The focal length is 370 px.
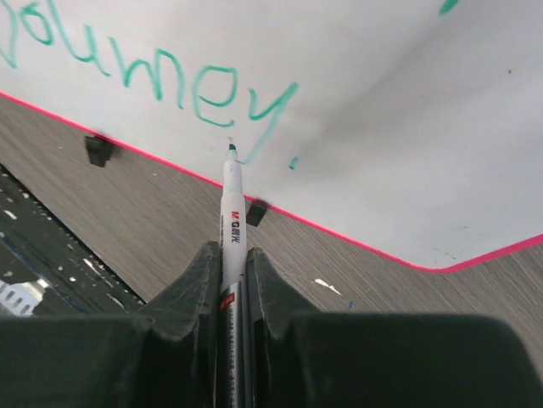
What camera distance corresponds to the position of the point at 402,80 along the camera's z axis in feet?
0.495

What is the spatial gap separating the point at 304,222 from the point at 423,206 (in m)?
0.102

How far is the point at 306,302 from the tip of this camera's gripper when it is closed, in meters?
0.065

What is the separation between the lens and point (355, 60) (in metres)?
0.150

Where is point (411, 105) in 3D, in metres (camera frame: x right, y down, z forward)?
(0.059, -0.042, 0.161)

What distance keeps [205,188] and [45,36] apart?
164 millimetres

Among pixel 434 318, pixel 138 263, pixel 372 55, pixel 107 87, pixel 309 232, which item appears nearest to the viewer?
pixel 434 318

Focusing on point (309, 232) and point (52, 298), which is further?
point (52, 298)

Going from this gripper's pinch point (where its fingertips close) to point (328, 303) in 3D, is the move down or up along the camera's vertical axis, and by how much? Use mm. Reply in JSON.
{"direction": "down", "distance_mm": 73}

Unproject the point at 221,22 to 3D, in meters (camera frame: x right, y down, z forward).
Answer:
(-0.022, -0.077, 0.156)

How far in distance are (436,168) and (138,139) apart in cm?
20.6

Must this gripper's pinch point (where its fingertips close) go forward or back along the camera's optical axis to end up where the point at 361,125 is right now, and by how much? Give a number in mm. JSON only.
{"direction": "forward", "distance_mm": 33}

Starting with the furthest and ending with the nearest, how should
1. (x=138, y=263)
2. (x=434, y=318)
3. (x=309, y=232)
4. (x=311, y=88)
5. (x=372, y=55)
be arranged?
1. (x=138, y=263)
2. (x=309, y=232)
3. (x=311, y=88)
4. (x=372, y=55)
5. (x=434, y=318)

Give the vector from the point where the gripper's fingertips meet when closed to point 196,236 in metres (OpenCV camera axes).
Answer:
(-0.056, 0.011, 0.192)

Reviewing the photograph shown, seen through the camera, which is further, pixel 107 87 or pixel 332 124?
pixel 107 87

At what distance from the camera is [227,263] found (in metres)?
0.125

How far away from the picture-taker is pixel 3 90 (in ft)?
0.934

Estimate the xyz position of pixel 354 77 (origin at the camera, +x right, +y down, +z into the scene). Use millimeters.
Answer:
(35, -53, 158)

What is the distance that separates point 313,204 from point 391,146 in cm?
9.2

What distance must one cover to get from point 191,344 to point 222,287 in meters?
0.059

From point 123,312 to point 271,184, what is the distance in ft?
0.739

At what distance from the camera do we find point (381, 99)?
16.3 centimetres

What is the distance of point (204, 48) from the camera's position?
17.3cm

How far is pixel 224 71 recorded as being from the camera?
18.1cm

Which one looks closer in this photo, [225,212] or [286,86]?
[225,212]

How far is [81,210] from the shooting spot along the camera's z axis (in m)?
0.341

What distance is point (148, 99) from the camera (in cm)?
22.7
